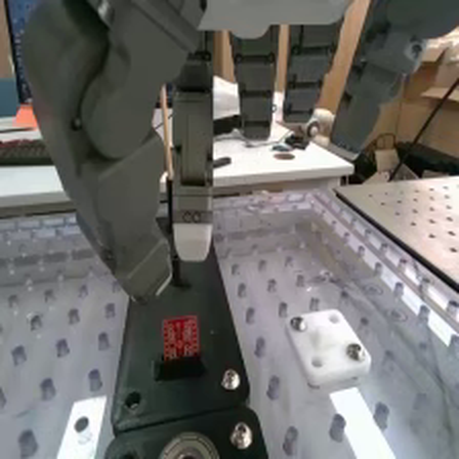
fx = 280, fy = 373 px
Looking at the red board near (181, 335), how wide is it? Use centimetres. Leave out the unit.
1.8
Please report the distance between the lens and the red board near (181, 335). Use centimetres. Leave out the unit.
15.3
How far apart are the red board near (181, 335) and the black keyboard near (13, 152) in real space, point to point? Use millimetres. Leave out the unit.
873
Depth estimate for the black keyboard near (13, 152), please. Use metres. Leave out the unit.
0.773
